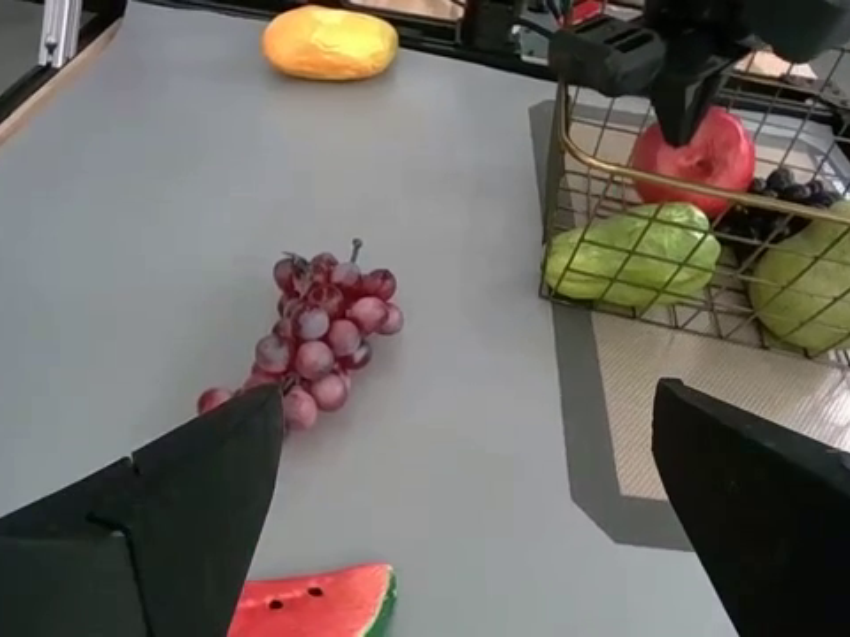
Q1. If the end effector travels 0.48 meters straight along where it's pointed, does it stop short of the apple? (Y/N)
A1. N.

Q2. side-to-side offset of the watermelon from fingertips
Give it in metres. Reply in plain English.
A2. For the fingers to line up with the watermelon, the hand should shift 0.05 meters left.

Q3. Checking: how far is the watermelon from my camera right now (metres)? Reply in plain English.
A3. Measured from the camera, the watermelon is 0.22 meters away.

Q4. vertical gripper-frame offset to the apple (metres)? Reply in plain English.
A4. Measured in the wrist cam image, the apple's vertical distance from the end effector's aim line is 0.02 meters up.

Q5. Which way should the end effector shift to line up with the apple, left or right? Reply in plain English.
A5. With respect to the fingers, the apple is located on the right.

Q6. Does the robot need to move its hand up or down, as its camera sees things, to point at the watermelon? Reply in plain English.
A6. As shown by the wrist cam, the gripper reaches the watermelon in aim by moving down.

